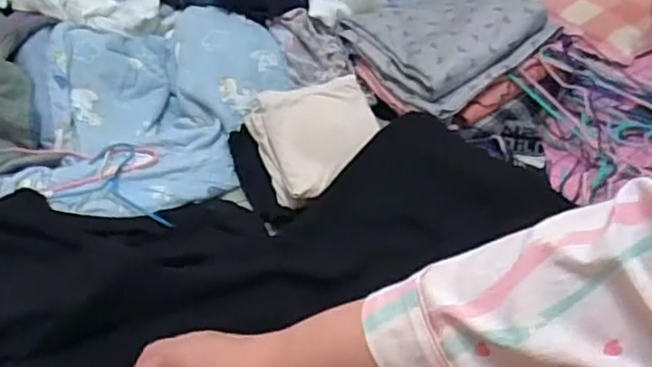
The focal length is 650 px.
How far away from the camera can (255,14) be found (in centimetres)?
98.6

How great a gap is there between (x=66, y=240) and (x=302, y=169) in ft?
0.92

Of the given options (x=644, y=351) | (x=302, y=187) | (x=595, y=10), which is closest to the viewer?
(x=644, y=351)

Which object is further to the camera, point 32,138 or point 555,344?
point 32,138

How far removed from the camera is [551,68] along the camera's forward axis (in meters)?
0.97

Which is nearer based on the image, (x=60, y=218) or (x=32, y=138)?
(x=60, y=218)

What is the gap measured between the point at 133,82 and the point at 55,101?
0.12m

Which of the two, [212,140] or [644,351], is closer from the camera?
[644,351]

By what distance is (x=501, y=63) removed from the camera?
936 mm

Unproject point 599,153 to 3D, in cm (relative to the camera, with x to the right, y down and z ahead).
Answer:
(37.6, -4.2, 89.8)

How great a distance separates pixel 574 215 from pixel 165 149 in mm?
587

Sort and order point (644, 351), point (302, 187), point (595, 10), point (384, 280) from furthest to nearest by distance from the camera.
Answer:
1. point (595, 10)
2. point (302, 187)
3. point (384, 280)
4. point (644, 351)

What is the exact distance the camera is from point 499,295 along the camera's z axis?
14.70 inches

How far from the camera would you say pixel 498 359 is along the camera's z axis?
1.242ft

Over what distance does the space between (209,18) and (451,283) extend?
27.76 inches

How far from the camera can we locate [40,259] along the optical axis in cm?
68.1

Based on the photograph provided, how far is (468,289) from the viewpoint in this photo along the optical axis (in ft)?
1.28

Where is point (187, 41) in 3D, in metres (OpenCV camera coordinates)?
(-0.205, -0.211, 0.939)

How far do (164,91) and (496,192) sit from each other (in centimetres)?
50.9

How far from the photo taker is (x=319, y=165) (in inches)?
31.49

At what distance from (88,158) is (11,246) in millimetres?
183

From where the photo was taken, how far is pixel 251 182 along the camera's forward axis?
82.9 centimetres

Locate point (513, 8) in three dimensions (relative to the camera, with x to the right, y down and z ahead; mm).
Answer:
(282, -263, 960)
